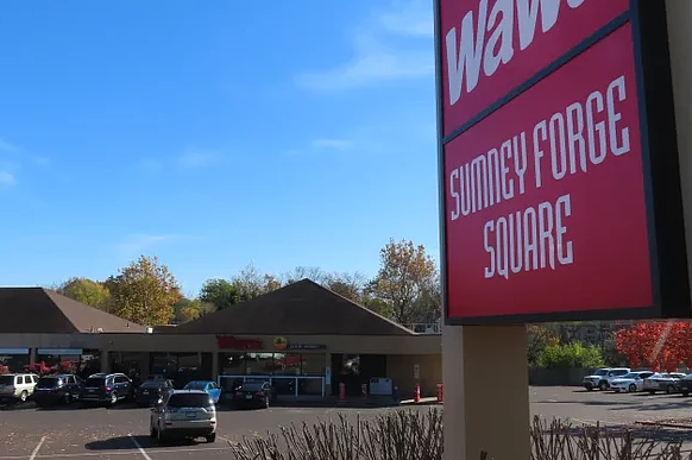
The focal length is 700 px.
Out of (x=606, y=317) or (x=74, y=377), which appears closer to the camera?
(x=606, y=317)

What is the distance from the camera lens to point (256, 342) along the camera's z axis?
42.9 metres

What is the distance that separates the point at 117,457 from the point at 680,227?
1757 centimetres

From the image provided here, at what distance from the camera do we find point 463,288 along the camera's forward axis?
491 cm

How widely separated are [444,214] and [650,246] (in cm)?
236

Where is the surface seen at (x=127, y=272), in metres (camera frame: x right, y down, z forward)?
(-23.92, 4.70, 76.91)

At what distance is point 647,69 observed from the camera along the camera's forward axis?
2.99 metres

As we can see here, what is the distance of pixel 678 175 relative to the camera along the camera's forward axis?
294 cm

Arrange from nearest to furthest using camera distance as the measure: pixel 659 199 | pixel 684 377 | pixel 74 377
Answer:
pixel 659 199
pixel 74 377
pixel 684 377

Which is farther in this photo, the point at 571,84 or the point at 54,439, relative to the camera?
the point at 54,439

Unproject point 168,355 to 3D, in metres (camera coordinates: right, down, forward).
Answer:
(-11.70, 8.29, 46.28)

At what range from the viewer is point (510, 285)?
420 cm

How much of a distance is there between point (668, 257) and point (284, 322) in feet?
138

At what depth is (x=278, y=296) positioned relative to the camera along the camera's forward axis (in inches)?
1826

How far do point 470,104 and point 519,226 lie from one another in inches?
45.4

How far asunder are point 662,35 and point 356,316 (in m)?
42.0

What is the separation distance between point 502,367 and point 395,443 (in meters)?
0.98

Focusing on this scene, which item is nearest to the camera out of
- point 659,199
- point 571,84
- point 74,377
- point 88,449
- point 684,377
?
point 659,199

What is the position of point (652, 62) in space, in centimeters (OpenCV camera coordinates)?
(130, -71, 300)

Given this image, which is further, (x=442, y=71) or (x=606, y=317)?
(x=442, y=71)

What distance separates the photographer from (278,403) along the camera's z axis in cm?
3915

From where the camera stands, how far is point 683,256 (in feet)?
9.47

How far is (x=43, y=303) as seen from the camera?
51322 millimetres
